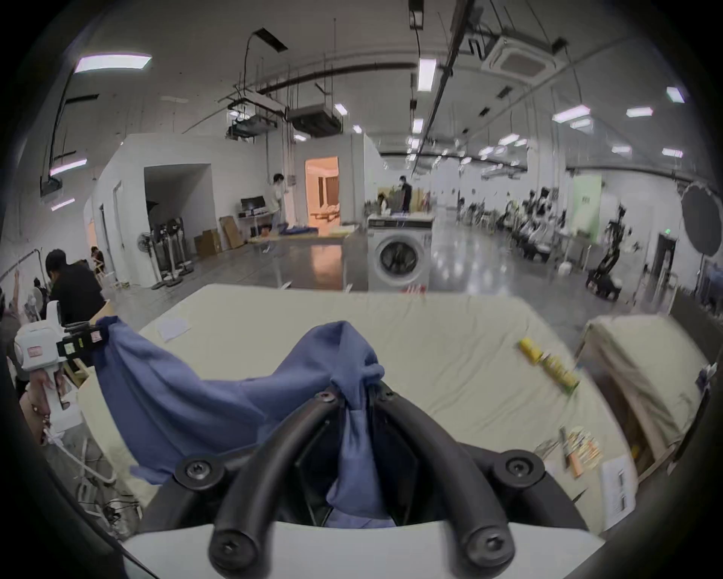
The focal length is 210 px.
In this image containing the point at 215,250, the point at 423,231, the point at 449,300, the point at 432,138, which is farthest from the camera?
the point at 432,138

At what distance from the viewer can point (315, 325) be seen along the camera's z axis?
83.4 centimetres

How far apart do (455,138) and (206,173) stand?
27.359ft

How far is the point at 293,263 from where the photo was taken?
3595 millimetres

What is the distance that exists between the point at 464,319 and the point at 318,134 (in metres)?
6.90

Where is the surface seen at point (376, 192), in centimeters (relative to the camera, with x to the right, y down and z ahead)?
(50.0, -337.1, 691.4)

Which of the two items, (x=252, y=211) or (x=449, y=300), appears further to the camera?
(x=252, y=211)

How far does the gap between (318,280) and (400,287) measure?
125.7 centimetres

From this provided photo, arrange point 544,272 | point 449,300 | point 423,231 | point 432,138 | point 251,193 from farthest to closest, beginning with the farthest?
point 432,138
point 251,193
point 544,272
point 423,231
point 449,300

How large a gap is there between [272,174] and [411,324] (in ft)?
22.35

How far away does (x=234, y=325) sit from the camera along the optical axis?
0.82 meters

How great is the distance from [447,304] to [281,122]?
280.21 inches

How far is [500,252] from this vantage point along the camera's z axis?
414.9 cm

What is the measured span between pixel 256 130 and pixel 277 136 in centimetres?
75.4

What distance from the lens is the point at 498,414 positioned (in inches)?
16.66

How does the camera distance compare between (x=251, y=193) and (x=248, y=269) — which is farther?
(x=251, y=193)

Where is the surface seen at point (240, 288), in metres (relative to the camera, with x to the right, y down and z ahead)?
(-0.740, -0.007, 1.177)

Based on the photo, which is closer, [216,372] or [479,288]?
[216,372]

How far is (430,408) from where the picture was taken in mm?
475

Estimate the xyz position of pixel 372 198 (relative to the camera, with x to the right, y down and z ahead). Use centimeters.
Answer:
(35.8, -304.3, 674.4)

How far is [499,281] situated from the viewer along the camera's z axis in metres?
2.69

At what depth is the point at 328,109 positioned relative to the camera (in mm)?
4273

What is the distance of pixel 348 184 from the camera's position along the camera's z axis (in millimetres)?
6199
